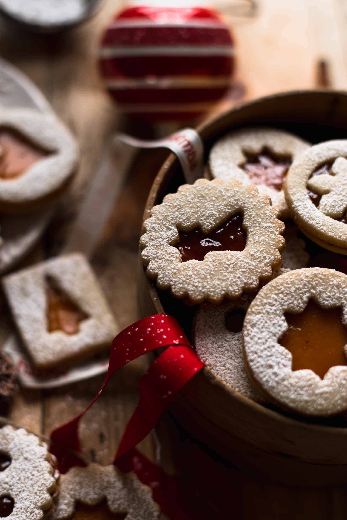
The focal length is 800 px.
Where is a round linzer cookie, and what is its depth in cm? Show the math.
Pixel: (212, 241)
Opposite edges: (141, 256), (283, 226)
Span in the image = √((283 - 141)² + (256 - 226)²) = 145 px
Actual span ≈ 6.3 cm
Depth = focal length · actual span / span in the image = 800 · 6.3 / 145 = 34.8 cm
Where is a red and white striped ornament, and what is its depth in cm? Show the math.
Pixel: (167, 61)
Opposite edges: (100, 63), (233, 59)
Span in the image = √((233 - 100)² + (63 - 59)²) = 133 px
Actual span ≈ 7.6 cm
Depth = focal length · actual span / span in the image = 800 · 7.6 / 133 = 45.7 cm
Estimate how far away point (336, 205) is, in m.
0.354
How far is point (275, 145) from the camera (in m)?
0.400
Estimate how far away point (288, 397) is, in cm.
31.9
